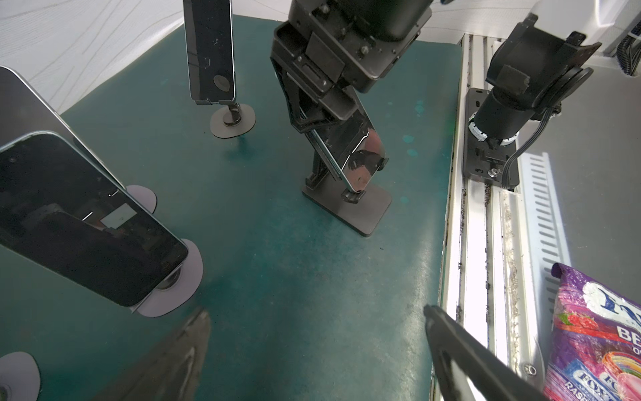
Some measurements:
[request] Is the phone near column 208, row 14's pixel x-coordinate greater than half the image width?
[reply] No.
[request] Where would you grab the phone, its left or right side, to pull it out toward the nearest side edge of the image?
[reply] Left.
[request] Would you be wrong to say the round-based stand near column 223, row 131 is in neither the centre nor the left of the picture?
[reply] Yes.
